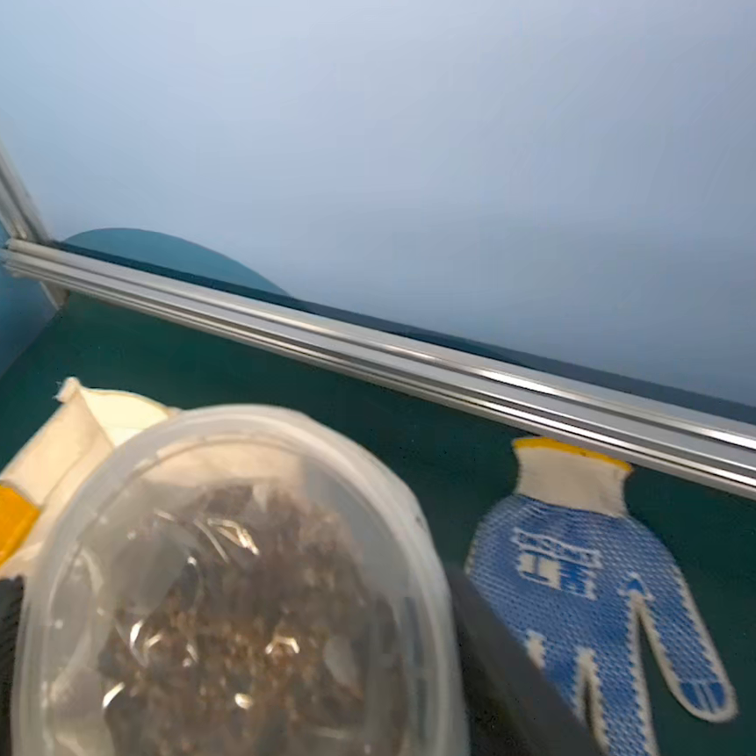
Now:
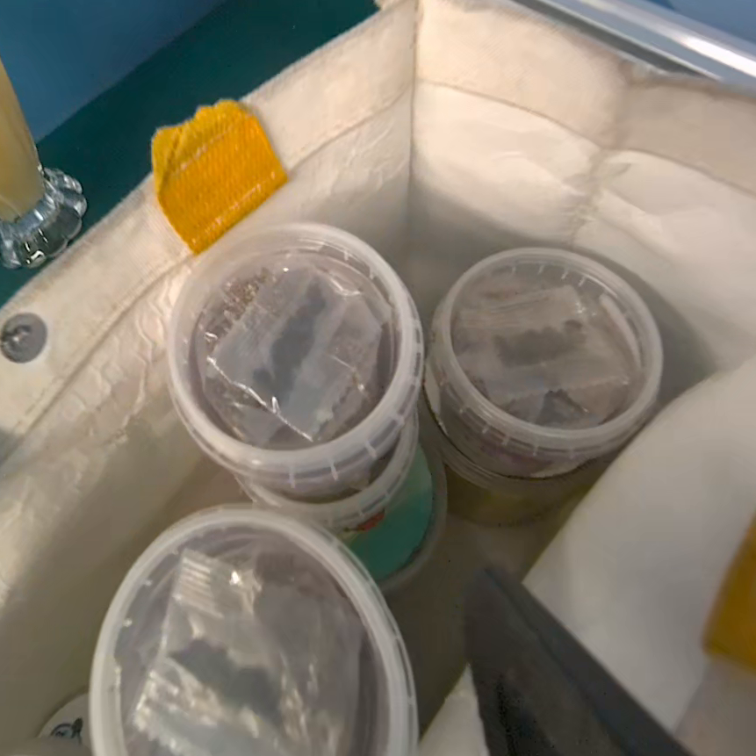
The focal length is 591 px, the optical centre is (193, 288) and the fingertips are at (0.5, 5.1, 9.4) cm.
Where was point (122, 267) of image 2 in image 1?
out of view
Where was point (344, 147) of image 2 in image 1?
[72, 477]
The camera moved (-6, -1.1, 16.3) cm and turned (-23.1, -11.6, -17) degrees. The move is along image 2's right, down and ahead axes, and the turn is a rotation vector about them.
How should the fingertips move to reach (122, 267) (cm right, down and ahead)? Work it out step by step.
Match in image 1: out of view, so can't triangulate
Depth by eye ≈ 18.3 cm
Right of the camera = (x - centre x) * depth / focal length = (122 - 193) * 18.3 / 591 = -2.2 cm
Down from the camera = (y - centre y) * depth / focal length = (267 - 288) * 18.3 / 591 = -0.7 cm
From the fingertips = (right, down, depth) - fingertips = (-2.2, -0.7, 18.3) - (0.5, 5.1, 9.4) = (-2.7, -5.8, 8.9) cm
Between the fingers? no
